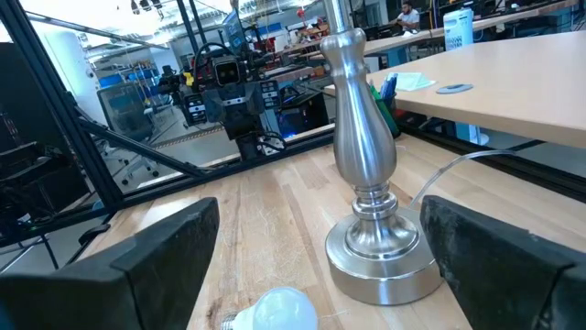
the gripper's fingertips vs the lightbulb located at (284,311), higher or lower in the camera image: higher
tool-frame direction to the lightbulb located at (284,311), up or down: down
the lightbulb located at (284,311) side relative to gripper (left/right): left
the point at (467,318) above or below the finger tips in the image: below
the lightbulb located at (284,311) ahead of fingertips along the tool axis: 85 mm
